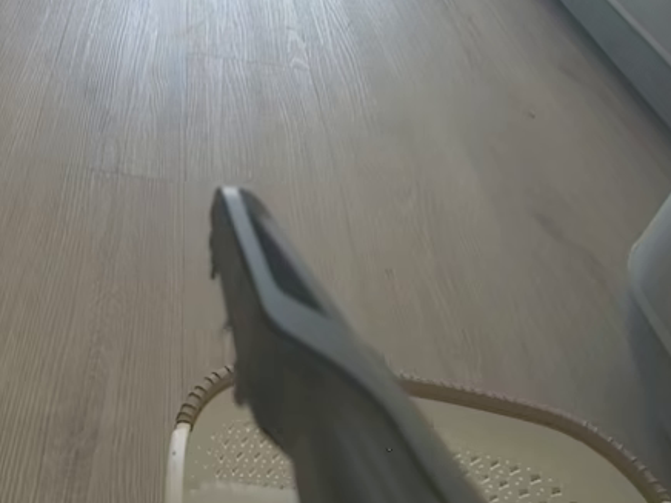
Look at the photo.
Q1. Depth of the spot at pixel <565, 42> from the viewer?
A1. About 1.438 meters

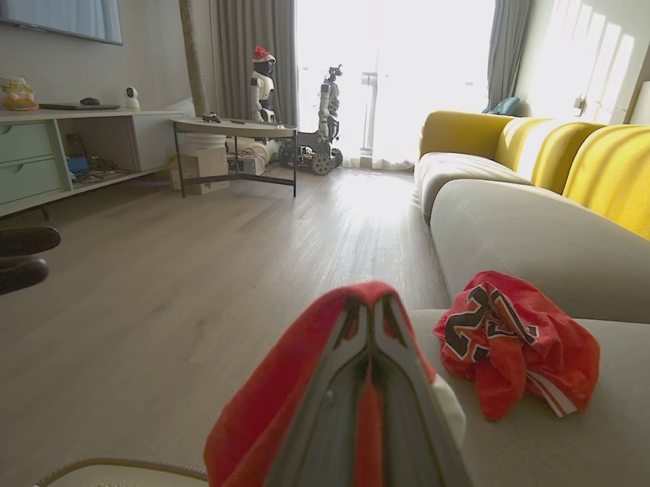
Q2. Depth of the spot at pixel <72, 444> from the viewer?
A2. About 0.705 meters

